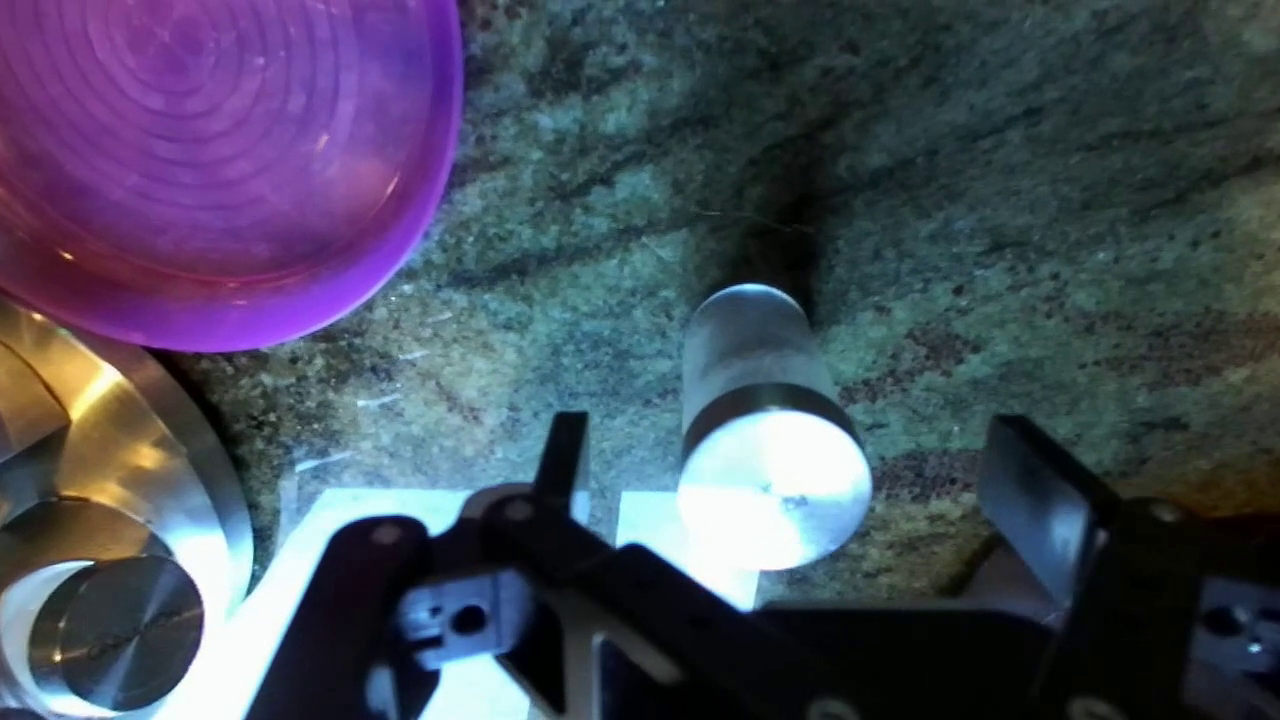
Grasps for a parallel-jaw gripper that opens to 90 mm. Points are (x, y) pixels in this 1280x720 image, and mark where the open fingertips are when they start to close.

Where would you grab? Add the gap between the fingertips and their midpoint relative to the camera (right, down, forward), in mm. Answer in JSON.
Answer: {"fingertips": [[638, 452], [888, 406]], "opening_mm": 67, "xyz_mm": [30, 18, 194]}

